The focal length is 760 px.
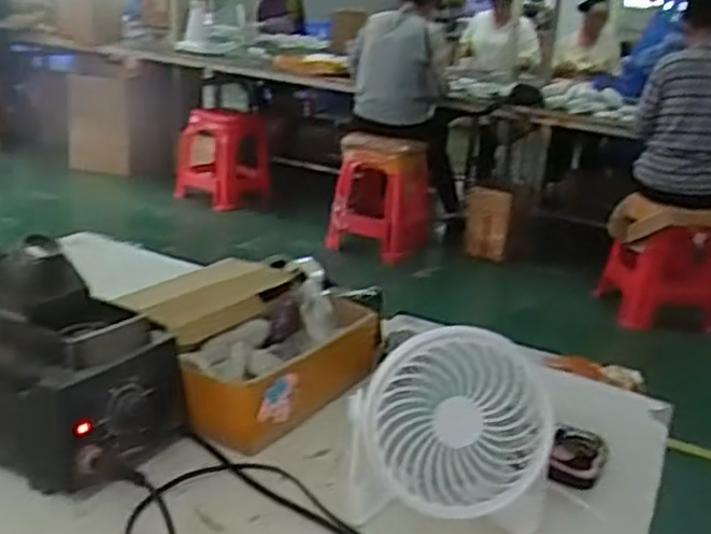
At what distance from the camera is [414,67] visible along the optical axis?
7.917ft

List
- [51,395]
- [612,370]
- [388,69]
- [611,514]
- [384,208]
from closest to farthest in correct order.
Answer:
[51,395], [611,514], [612,370], [388,69], [384,208]

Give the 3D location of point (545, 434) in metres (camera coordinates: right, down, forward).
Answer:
(0.128, 0.112, 0.503)

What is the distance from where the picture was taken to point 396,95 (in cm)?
246.1

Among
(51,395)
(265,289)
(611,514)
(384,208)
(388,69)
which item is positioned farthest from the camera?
(384,208)

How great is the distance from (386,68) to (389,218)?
52.3 centimetres

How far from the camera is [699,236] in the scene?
2160 mm

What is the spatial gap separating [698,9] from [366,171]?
1235mm

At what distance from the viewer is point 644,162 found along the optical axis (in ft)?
6.99

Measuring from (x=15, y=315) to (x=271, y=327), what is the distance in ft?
0.80

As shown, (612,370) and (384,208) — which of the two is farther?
(384,208)

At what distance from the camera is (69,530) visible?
52.4 centimetres

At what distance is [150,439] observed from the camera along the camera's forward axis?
22.94 inches

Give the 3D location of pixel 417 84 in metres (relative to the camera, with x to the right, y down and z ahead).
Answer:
(0.204, -0.596, 2.470)

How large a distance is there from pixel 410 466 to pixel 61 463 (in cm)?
23.8

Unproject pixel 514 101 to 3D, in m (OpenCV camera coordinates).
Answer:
(0.525, -0.544, 2.477)

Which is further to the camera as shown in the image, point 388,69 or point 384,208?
point 384,208

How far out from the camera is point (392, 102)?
249.4 centimetres

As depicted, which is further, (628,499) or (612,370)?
(612,370)

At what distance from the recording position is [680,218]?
6.451 ft

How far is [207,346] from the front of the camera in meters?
0.65

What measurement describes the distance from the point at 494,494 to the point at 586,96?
201.3 centimetres

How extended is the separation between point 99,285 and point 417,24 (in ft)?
5.80
